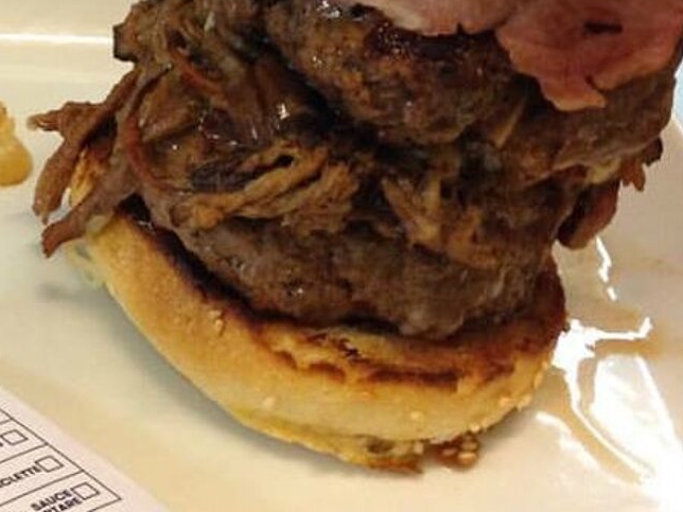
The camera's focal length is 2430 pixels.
In this image, the depth of the toasted bottom bun is roughly 50.2 cm.
In real life, the toasted bottom bun is about 9.3 cm long.
The estimated length of the shredded pulled pork is 11.9 cm.
